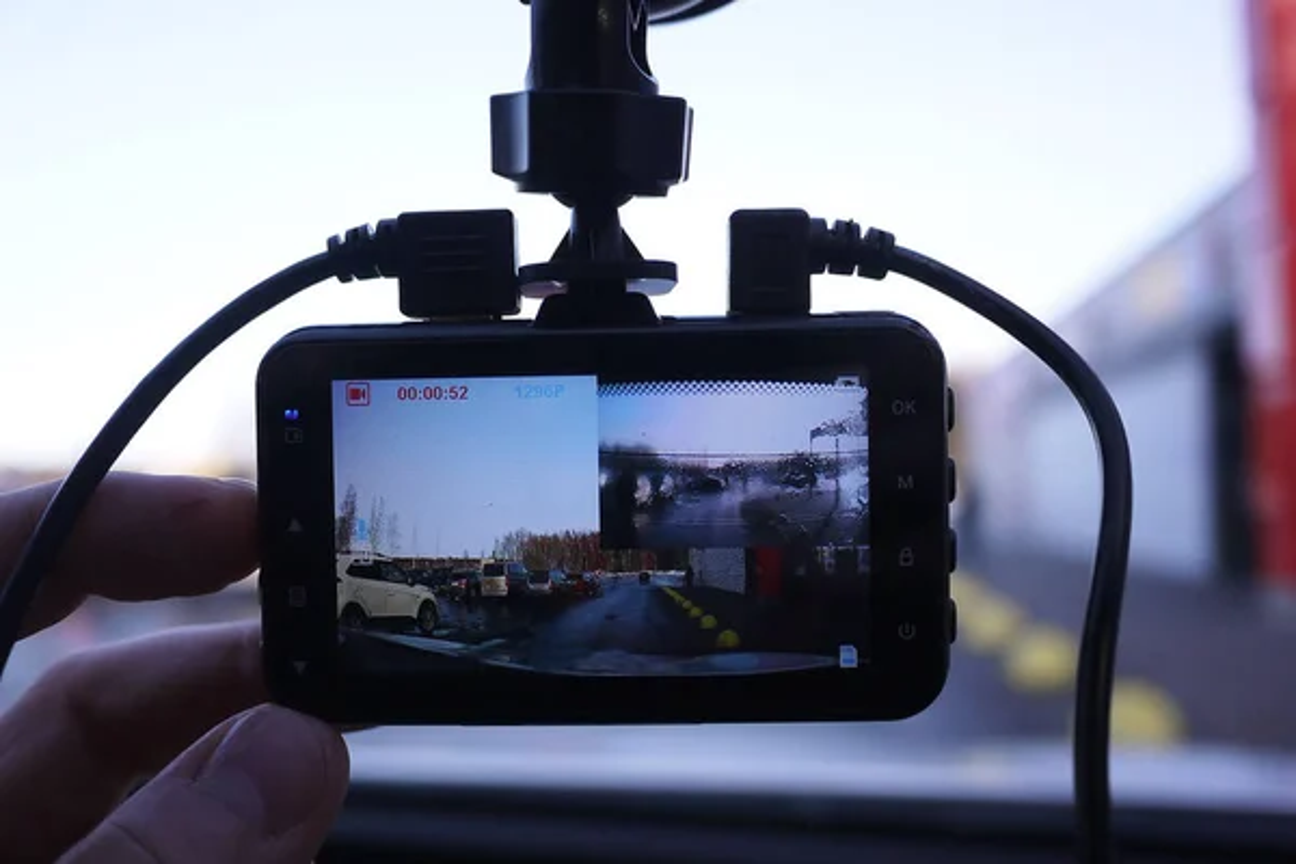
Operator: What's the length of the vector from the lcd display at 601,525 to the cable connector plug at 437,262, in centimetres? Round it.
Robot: 4
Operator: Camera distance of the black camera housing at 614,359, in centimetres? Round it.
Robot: 27
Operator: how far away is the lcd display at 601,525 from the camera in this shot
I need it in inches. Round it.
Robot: 11
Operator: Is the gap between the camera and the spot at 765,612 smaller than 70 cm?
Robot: yes
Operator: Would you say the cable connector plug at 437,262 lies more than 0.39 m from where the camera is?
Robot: no
